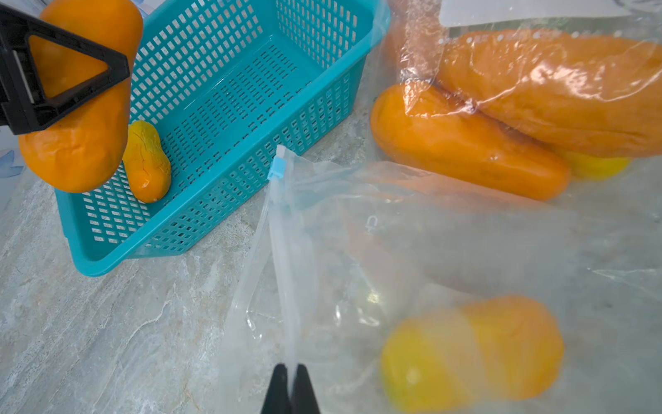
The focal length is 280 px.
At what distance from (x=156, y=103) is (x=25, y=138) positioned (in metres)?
0.229

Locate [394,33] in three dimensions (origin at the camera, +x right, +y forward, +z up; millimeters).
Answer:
(51, 252, 137)

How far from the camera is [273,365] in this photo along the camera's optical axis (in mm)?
265

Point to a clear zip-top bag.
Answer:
[431, 247]

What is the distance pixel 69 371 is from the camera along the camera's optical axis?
296mm

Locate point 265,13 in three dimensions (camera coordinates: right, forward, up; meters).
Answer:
(-0.095, 0.398, 0.256)

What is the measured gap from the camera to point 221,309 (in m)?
0.294

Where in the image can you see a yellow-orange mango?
[473,354]

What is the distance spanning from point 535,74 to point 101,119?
1.011ft

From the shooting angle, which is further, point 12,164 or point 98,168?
point 12,164

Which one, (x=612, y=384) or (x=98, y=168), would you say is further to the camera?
(x=612, y=384)

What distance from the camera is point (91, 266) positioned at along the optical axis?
217 millimetres

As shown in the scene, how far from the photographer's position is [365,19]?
27.3cm

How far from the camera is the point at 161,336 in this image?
0.293m

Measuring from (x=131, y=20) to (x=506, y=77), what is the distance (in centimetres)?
29.0

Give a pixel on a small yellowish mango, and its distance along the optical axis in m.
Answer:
(146,164), 0.329 m

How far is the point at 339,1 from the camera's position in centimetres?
28.9

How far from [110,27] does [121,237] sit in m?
0.186

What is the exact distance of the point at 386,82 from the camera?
268mm

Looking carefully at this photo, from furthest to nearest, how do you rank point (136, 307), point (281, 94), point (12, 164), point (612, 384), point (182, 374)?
point (12, 164), point (281, 94), point (136, 307), point (182, 374), point (612, 384)
